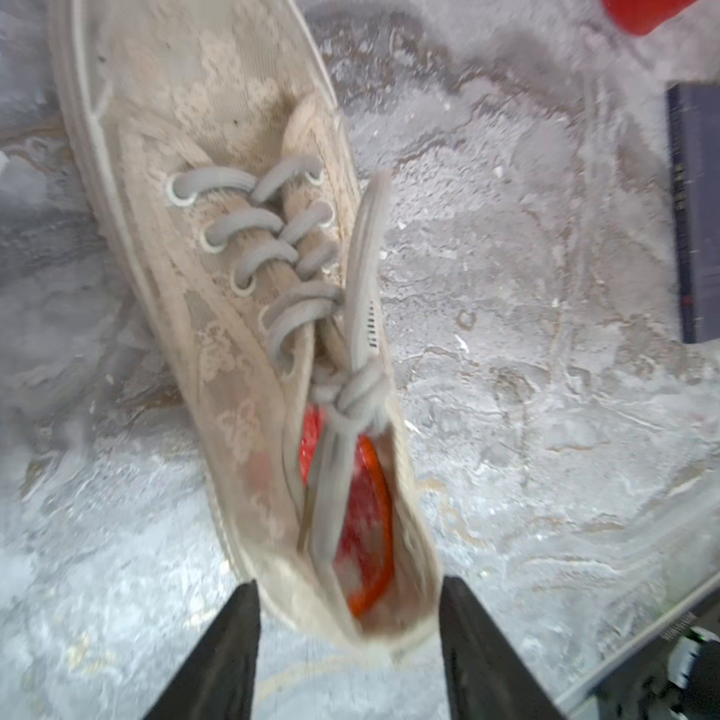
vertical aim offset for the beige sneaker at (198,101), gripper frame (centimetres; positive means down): -10.2
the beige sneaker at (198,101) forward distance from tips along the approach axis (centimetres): 9.4
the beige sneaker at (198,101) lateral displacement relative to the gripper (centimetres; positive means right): -5.0
